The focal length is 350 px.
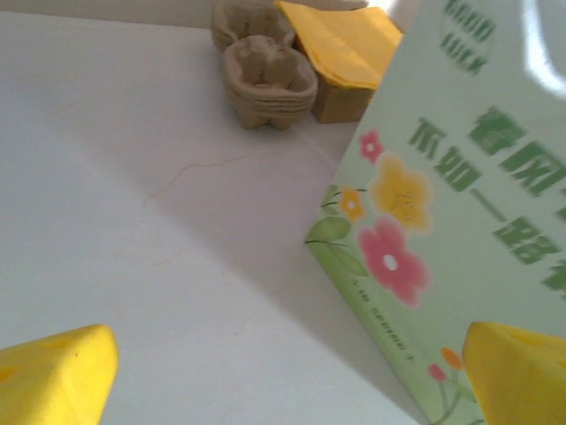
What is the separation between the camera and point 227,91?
38.7 cm

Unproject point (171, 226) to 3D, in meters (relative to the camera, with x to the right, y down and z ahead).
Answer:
(-0.107, 0.014, 0.330)

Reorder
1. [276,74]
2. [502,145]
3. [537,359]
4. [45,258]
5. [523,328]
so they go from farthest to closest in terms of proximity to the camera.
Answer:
1. [276,74]
2. [45,258]
3. [523,328]
4. [502,145]
5. [537,359]

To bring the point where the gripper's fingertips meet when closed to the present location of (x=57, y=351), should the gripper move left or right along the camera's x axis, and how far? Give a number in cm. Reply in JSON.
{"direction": "left", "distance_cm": 5.1}

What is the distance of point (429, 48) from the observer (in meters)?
0.169

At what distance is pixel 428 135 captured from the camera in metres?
0.185

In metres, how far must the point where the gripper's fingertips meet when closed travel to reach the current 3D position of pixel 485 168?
0.129

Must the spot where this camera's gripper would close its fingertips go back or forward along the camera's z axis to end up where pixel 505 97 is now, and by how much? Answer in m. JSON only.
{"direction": "forward", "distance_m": 0.051}

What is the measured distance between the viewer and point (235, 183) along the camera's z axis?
378mm

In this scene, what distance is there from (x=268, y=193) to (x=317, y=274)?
0.104m

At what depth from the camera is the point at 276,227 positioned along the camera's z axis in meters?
0.356

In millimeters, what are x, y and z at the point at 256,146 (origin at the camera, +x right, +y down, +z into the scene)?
(-33, -79, 419)

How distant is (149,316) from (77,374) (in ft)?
0.697

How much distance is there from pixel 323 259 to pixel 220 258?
97 millimetres

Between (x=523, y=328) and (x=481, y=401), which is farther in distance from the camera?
(x=523, y=328)

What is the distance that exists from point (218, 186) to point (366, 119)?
19.3cm

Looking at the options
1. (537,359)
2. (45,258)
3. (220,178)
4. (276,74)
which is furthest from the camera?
(276,74)

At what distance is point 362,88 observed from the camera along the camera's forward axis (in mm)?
428

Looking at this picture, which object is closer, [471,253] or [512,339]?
[512,339]

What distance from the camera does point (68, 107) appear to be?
389 millimetres

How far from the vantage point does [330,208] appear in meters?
0.296

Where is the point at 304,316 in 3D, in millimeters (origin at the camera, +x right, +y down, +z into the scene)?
(19, 92, 307)

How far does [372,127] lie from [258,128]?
0.786 ft

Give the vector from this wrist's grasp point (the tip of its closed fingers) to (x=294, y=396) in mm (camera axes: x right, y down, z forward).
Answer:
(7, 107, 174)

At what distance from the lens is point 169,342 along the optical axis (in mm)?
270

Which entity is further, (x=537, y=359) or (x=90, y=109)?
(x=90, y=109)

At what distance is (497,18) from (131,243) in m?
0.300
